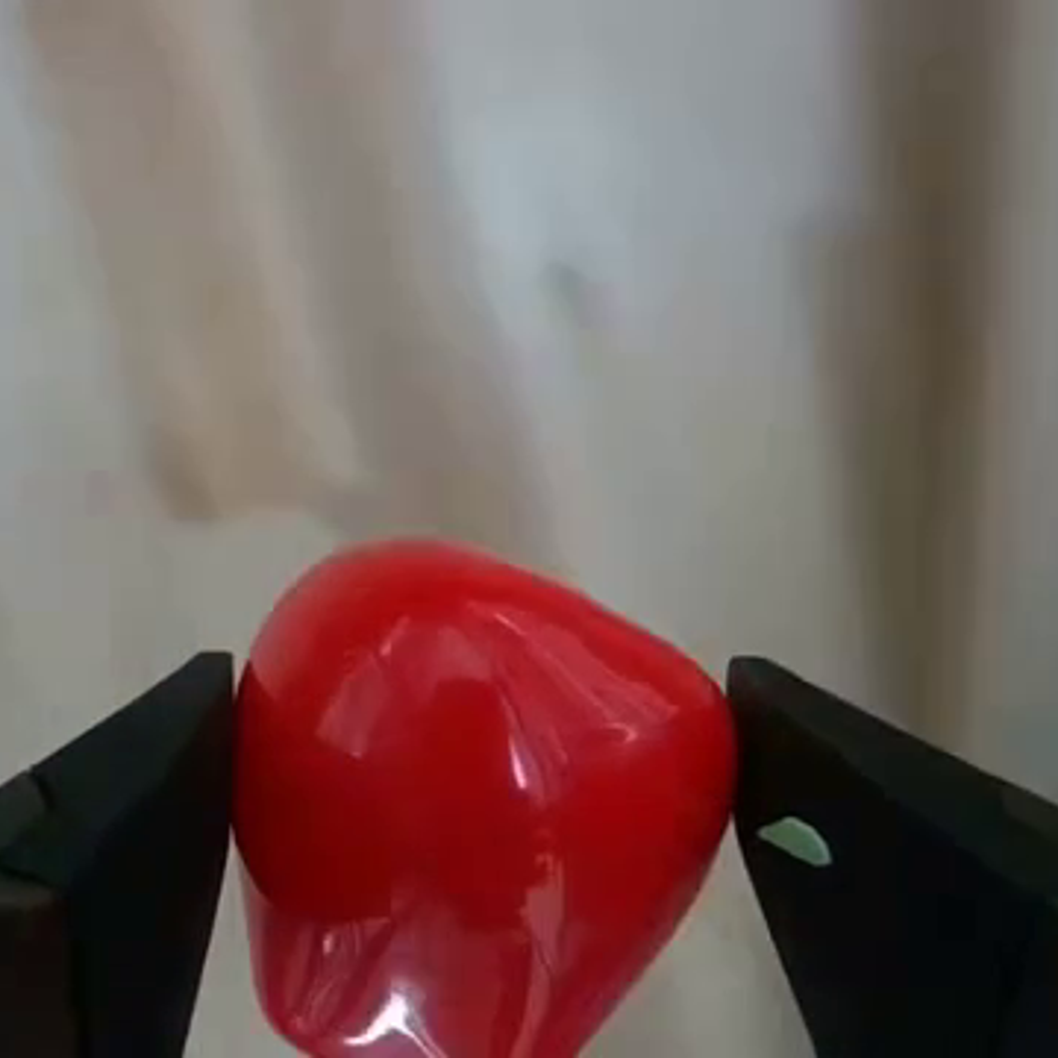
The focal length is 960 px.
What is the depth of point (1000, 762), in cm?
18.7
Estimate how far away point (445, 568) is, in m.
0.097
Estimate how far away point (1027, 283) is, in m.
0.174
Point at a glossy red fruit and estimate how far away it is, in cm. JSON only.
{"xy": [486, 768], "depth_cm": 8.8}
